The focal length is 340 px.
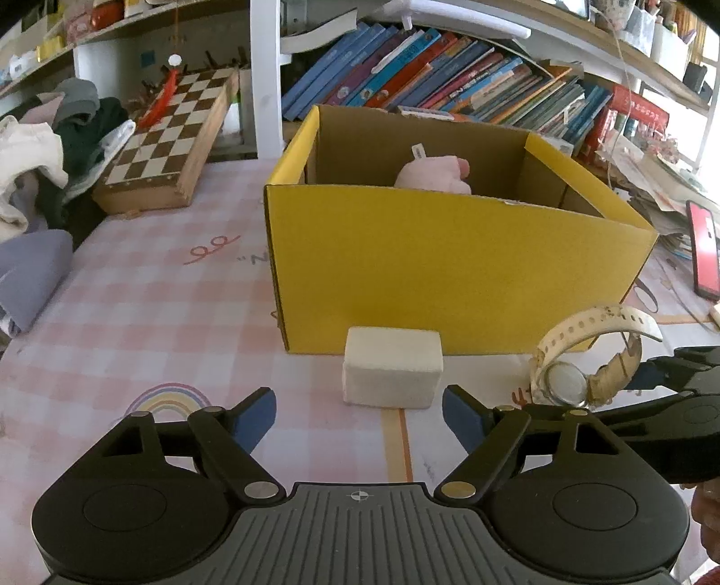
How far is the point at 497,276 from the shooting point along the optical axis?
0.172 metres

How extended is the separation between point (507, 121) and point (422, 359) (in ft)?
1.835

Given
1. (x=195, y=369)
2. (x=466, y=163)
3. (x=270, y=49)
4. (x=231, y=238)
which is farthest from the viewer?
(x=270, y=49)

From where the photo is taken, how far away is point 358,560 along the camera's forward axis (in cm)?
4.2

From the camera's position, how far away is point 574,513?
0.045 meters

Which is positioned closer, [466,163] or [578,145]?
[466,163]

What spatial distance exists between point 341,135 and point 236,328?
0.706ft

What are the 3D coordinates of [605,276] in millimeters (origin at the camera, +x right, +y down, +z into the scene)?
(156, -21, 173)

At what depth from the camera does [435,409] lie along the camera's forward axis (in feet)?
0.642

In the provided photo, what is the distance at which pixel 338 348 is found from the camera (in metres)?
0.214

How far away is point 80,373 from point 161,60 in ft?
2.568

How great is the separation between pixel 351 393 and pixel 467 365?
8.5 centimetres

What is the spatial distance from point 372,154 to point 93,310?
1.026 feet

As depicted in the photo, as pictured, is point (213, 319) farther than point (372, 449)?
Yes

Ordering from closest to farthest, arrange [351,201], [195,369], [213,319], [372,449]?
[351,201] < [372,449] < [195,369] < [213,319]

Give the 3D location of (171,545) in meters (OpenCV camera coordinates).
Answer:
(-0.032, 0.040, 0.039)

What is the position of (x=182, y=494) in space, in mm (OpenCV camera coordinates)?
(-36, 37, 53)

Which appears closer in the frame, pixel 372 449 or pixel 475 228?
pixel 475 228

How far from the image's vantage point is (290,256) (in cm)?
16.2

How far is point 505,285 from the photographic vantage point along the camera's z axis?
177mm

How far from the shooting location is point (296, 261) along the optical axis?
0.541 ft

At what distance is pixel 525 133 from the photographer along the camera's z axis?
0.300m

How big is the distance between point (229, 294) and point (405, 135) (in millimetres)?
229
